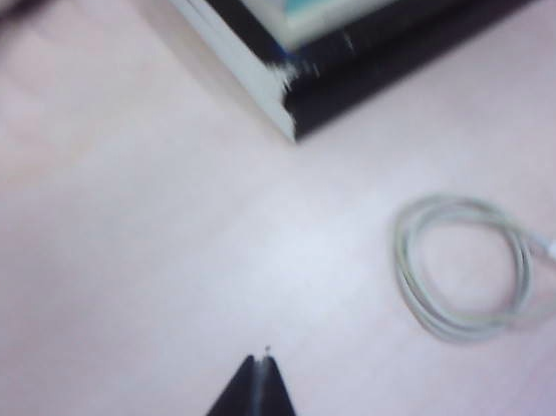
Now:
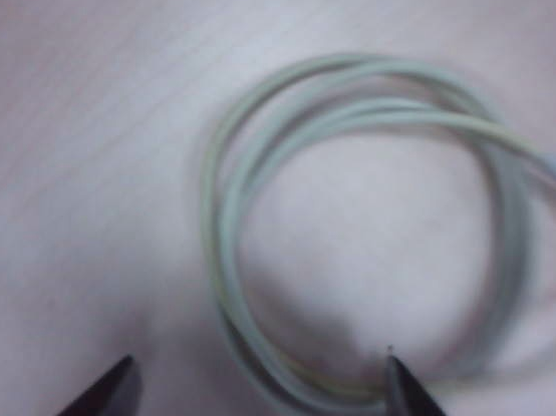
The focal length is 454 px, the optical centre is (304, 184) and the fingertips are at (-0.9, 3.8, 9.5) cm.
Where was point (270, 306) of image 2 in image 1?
[427, 276]
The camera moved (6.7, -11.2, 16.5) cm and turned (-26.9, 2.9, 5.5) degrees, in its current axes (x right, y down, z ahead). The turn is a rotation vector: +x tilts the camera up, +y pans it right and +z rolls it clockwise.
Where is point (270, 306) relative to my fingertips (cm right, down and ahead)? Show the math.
Match in image 1: (427, 276)
Lens distortion: small
Without the rotation = (427, 276) rotated by (26.9, -2.9, -5.5) degrees = (403, 48)
Disparity in y = 48 - 306 = -258 px
Pixels from centre = 48 - 184 = -136 px
Depth = (focal length * move down - pixels from centre * move ahead) / disparity = (454 * (-11.2) - (-136) * 16.5) / (-258) = (-5084.8 - (-2244)) / (-258) = -2840.8 / (-258) = 11.0 cm
Right of the camera = (x - centre x) * depth / focal length = (270 - 304) * 11.0 / 454 = -0.8 cm
Down from the camera = (y - centre y) * depth / focal length = (306 - 184) * 11.0 / 454 = 3.0 cm
From the fingertips = (right, down, depth) - fingertips = (-0.8, 3.0, 11.0) - (-0.9, 3.8, 9.5) = (0.1, -0.8, 1.5) cm
Between the fingers? no
